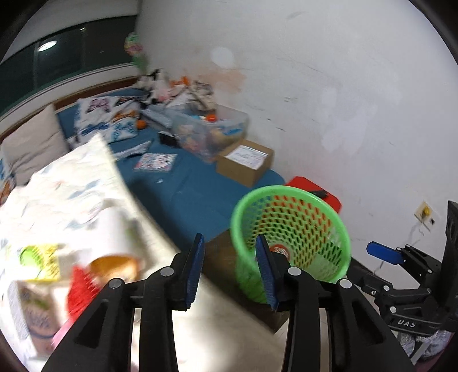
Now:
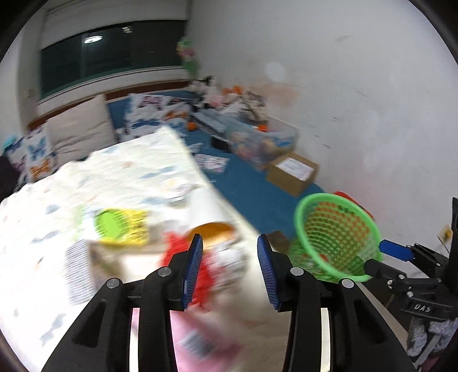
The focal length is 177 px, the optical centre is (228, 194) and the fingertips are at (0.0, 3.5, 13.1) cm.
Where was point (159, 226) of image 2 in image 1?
[72, 257]
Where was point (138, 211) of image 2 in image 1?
[48, 246]
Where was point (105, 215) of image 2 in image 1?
[25, 253]
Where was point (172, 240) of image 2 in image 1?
[72, 277]
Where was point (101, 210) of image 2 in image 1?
[22, 248]
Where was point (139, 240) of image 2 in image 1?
[54, 276]
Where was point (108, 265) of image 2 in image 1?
[42, 300]
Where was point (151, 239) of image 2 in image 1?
[63, 274]
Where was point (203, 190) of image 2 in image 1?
[111, 209]
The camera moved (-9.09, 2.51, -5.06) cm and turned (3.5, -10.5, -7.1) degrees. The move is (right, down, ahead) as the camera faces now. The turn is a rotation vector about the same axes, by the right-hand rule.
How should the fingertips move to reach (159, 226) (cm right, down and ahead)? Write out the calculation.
In image 1: (72, 257)
Lens distortion: too large to triangulate
Depth ≈ 22.2 cm
Right of the camera ≈ -9.3 cm
Down from the camera ≈ 4.3 cm
From the fingertips = (right, down, depth) − fingertips = (-9.3, 4.3, 22.2) − (0.0, 3.5, 13.1) = (-9.3, 0.8, 9.1) cm
Between the fingers? no
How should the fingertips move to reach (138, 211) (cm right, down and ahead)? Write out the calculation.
In image 1: (48, 246)
Lens distortion: too large to triangulate
Depth ≈ 22.0 cm
Right of the camera ≈ -12.5 cm
Down from the camera ≈ 2.4 cm
From the fingertips = (right, down, depth) − fingertips = (-12.5, 2.4, 22.0) − (0.0, 3.5, 13.1) = (-12.5, -1.1, 8.9) cm
Between the fingers? no
